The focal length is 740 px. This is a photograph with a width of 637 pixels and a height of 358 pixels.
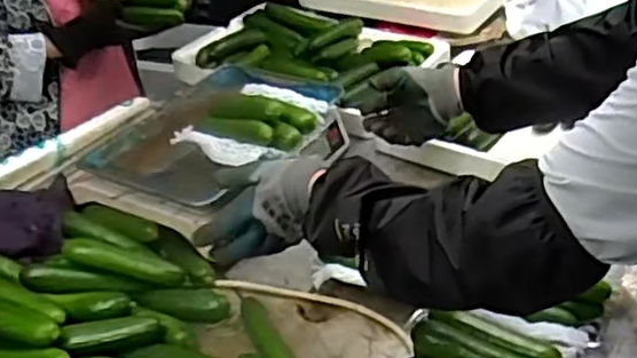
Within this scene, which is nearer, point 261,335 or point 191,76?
point 261,335

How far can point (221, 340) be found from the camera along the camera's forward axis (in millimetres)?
865

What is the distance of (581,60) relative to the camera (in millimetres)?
870

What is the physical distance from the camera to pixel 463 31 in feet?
5.05

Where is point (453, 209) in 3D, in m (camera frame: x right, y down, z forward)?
(0.110, 0.025, 0.601)

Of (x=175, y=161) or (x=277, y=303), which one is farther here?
(x=175, y=161)

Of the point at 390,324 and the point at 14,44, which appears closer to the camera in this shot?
the point at 390,324

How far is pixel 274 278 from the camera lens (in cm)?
95.6

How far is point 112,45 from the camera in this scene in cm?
127.5

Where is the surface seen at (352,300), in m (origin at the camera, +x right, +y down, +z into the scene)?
(0.041, 0.146, 0.895)

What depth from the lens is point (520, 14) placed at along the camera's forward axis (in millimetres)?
1515

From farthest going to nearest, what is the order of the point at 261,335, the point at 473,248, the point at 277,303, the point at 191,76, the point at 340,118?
1. the point at 191,76
2. the point at 340,118
3. the point at 277,303
4. the point at 261,335
5. the point at 473,248

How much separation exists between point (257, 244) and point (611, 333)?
1.321ft

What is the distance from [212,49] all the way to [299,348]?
71.2 cm

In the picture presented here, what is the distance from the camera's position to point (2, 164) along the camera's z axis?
114.2 cm

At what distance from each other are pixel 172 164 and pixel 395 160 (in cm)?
35.6

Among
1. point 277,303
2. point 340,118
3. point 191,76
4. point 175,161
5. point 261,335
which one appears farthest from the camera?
point 191,76

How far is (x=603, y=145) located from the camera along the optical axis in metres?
0.52

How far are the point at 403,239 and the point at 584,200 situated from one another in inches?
6.46

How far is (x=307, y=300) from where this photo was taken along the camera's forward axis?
911 millimetres

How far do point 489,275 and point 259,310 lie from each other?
351 mm

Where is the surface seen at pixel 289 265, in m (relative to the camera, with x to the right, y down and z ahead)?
(-0.037, 0.112, 0.959)

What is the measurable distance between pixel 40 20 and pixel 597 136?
2.965ft
